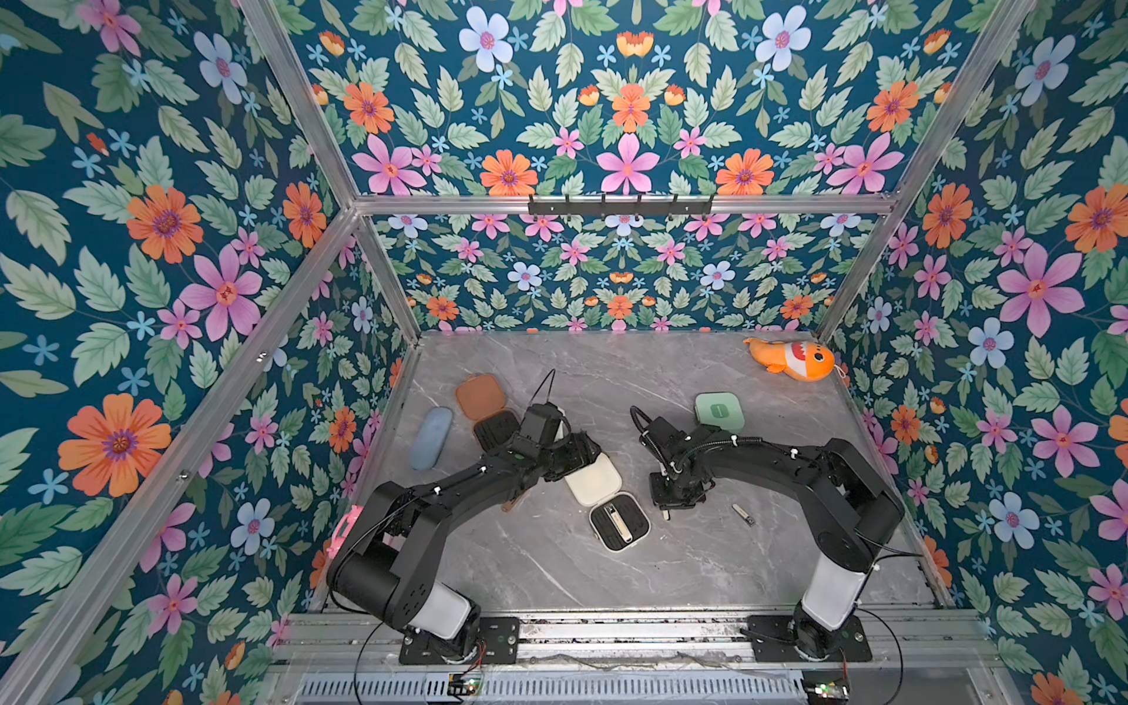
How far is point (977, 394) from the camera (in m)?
0.782
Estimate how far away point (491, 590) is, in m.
0.811
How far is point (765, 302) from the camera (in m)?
1.189
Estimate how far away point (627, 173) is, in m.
0.910
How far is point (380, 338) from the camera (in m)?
1.118
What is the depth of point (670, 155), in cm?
88.2
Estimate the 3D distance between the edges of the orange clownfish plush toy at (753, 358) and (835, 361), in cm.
19.0
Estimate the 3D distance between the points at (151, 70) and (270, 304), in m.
0.327
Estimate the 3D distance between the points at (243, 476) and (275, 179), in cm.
50.7
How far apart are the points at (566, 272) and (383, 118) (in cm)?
49.3
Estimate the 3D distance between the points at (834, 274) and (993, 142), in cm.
40.9
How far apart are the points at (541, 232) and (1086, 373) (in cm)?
97.7
